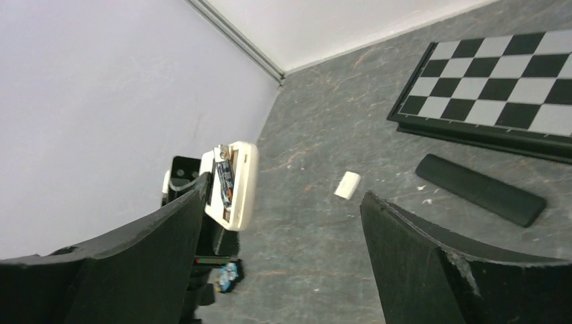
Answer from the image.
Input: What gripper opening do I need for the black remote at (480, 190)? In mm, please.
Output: That'd be about 39 mm.
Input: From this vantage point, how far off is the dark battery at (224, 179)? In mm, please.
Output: 182 mm or so.
